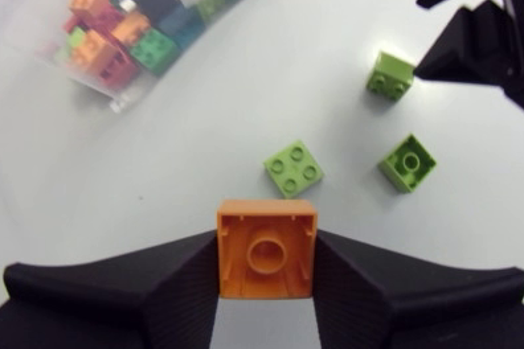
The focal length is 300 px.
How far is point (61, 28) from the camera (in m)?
0.130
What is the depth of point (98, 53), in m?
0.173
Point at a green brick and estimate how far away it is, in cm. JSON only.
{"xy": [294, 169], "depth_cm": 20.6}
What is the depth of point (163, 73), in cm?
25.0
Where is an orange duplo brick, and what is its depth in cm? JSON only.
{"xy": [90, 0], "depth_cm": 13.2}
